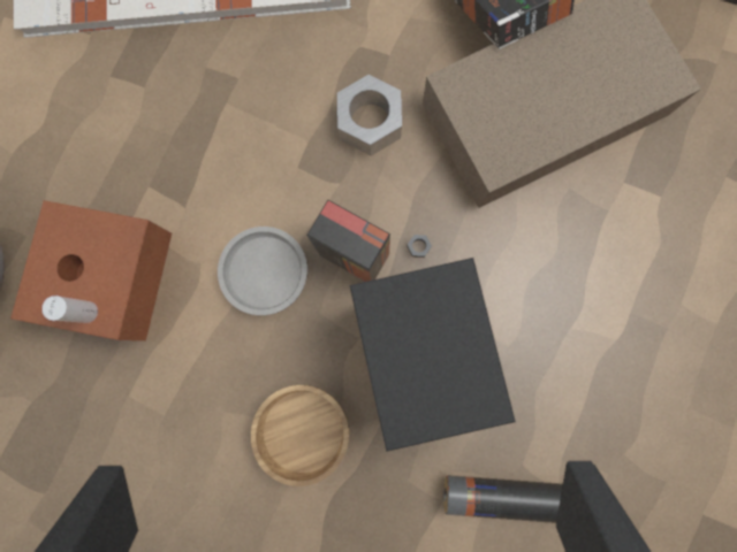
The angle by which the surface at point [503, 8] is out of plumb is 67°.
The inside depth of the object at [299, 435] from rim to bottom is 0.5 inches.
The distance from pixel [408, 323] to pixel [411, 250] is 4.0 inches.
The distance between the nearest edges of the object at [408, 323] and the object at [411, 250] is 0.7 inches.
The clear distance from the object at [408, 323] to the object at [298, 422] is 0.8 inches.
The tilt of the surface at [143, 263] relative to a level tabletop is 89°.
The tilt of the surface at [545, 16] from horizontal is 67°.
